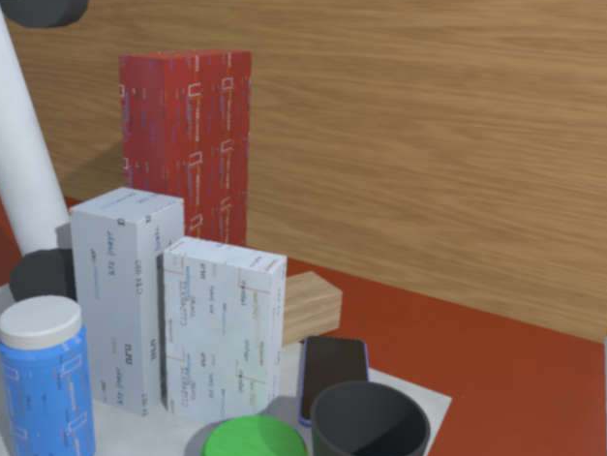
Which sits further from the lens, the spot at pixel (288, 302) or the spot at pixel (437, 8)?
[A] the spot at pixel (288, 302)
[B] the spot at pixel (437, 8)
B
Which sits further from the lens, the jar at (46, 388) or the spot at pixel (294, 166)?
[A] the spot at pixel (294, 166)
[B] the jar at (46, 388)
A
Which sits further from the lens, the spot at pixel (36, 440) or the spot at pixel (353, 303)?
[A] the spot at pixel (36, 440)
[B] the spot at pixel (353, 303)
B
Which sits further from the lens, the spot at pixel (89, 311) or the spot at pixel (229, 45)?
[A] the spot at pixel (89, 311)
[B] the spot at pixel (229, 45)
B
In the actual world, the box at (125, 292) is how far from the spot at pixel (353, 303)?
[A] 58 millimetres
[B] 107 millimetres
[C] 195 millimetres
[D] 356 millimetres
D
